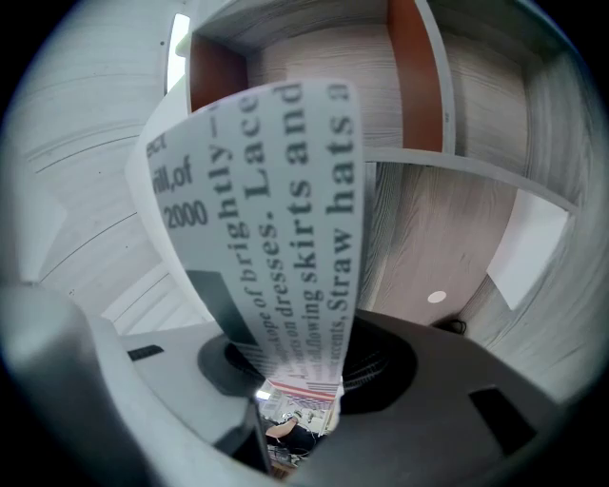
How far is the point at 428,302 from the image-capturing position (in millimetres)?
305

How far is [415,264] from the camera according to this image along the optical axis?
272 mm

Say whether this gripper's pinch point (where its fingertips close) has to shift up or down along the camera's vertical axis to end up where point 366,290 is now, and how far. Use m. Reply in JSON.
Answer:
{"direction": "down", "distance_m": 0.083}

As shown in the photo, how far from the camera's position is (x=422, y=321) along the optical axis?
1.133 feet

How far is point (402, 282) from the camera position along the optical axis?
0.995ft

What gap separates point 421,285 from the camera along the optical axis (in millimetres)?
290

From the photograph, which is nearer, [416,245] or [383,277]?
[416,245]

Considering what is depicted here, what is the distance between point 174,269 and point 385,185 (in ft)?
5.26

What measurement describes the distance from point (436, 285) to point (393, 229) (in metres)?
0.21

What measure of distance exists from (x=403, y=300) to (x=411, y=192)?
28.4 centimetres

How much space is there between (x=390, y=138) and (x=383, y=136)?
12 mm

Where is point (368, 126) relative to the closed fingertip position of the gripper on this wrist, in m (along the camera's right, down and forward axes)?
(0.106, -0.230, 0.075)

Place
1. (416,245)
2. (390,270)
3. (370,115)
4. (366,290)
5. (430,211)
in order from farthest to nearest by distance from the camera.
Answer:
1. (366,290)
2. (390,270)
3. (416,245)
4. (430,211)
5. (370,115)

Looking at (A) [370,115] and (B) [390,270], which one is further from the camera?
(B) [390,270]

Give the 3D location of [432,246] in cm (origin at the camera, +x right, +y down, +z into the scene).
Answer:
(26.2, 1.6, 24.1)

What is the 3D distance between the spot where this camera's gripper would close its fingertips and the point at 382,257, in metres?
0.25

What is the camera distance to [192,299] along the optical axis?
133.4 cm

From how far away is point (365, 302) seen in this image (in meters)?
0.37

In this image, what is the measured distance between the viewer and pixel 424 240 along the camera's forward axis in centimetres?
24.1

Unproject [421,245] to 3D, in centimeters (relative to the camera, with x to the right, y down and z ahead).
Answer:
(23.6, 1.4, 24.9)

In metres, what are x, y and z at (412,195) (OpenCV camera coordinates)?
(0.186, -0.076, 0.212)

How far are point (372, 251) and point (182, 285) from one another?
1.81 m

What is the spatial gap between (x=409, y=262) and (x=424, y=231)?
0.252 ft

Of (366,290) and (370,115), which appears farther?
(366,290)

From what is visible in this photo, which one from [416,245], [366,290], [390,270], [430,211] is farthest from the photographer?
[366,290]

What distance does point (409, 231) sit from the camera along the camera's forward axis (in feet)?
0.80
